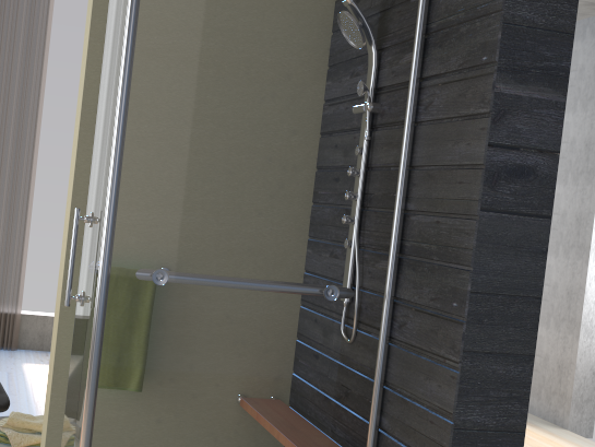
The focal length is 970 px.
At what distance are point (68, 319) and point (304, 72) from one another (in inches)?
51.1

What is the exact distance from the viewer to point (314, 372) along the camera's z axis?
8.98 feet

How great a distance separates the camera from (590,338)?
6.51 metres

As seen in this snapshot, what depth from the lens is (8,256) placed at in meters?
6.82

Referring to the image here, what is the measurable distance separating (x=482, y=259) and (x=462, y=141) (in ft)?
1.04

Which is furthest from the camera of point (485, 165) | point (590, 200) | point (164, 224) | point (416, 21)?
point (590, 200)

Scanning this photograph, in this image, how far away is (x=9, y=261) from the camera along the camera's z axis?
6.81 metres

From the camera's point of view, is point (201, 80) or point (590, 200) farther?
point (590, 200)

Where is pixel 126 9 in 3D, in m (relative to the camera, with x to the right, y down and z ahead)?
(-0.46, -0.57, 2.58)

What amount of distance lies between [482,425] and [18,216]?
5057 mm

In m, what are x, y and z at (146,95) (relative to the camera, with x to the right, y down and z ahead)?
(-0.40, -0.34, 2.56)

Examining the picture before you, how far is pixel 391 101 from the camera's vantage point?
2771 mm

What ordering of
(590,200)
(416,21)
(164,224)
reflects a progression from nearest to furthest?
(164,224) < (416,21) < (590,200)

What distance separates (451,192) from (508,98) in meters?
0.29

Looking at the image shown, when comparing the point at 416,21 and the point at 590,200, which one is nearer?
the point at 416,21

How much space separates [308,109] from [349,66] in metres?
0.17

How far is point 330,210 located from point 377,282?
25cm

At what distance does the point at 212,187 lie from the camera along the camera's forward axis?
2.62 metres

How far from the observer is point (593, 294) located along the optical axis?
650cm

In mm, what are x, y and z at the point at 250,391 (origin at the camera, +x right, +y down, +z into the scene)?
(-131, 467, 2683)

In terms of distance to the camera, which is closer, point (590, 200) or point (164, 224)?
point (164, 224)

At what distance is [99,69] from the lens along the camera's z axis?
3.35 m

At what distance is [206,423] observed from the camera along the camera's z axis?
265 cm
